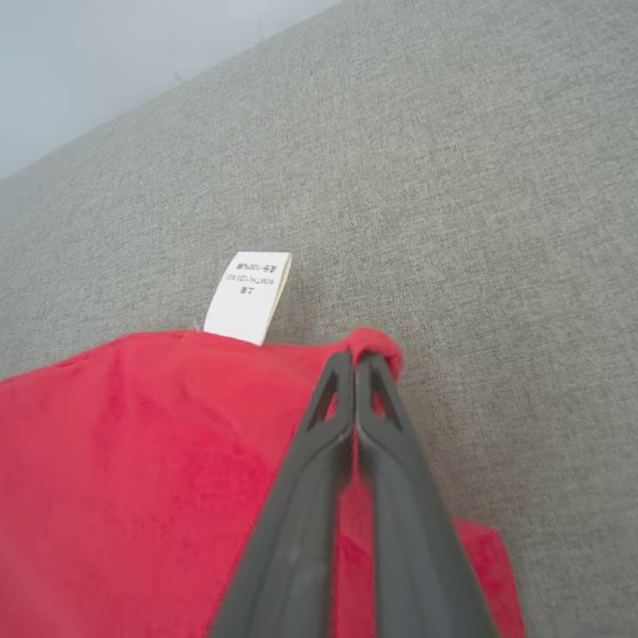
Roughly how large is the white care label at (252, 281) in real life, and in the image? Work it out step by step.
Real size ≈ 3.1 cm
Edges: (231, 336), (264, 252)
Apparent size = √((264 − 231)² + (336 − 252)²) = 90 px
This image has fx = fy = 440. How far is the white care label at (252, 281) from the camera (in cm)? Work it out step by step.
Distance from the camera = focal length × real size ÷ apparent size = 440 × 3.1 ÷ 90 = 15.2 cm
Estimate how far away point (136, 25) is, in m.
0.39
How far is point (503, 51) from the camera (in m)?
0.19
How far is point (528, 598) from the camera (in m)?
0.12
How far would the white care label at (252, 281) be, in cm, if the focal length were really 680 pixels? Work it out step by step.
Distance from the camera = focal length × real size ÷ apparent size = 680 × 3.1 ÷ 90 = 23.4 cm
